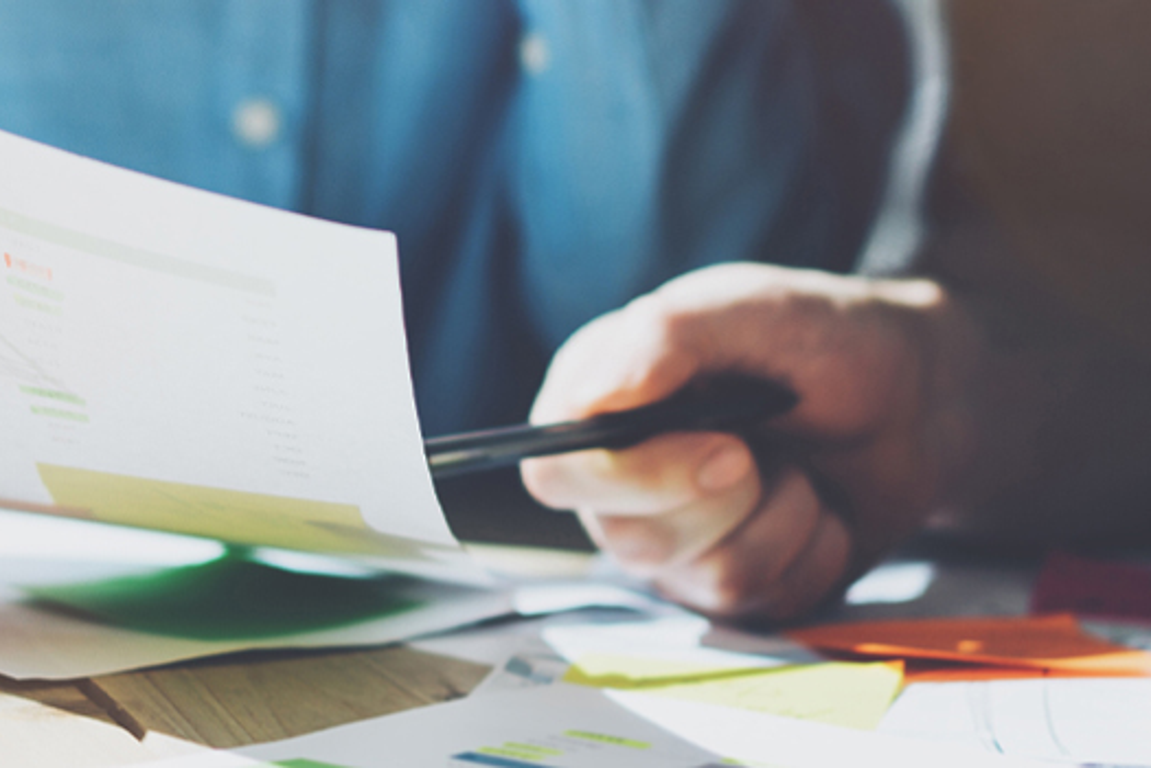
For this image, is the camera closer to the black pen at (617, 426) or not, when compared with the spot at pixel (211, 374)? nope
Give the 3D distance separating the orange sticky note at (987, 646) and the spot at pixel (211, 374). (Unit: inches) 8.6
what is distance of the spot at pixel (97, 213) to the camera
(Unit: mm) 322
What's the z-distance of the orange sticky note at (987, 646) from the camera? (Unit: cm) 42.1
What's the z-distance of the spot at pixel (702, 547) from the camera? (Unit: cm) 48.7
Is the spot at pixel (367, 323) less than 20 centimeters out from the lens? nope
